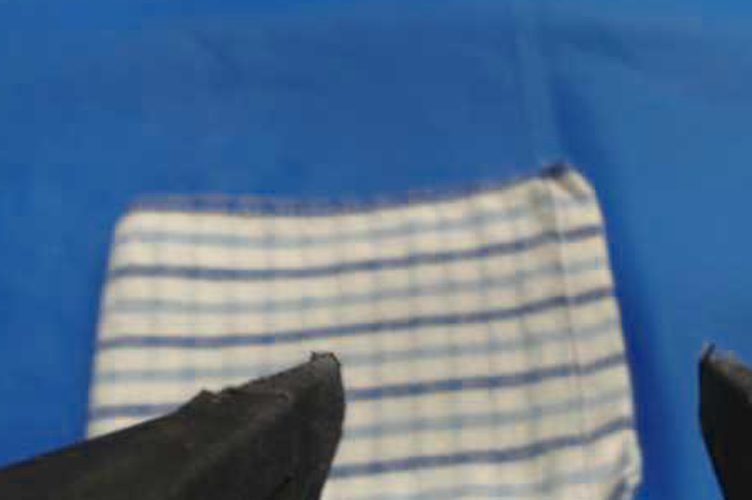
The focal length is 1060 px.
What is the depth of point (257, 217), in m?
0.402
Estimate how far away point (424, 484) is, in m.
0.349
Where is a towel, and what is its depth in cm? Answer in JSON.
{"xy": [466, 309], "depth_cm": 38.1}
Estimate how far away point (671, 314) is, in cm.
38.0
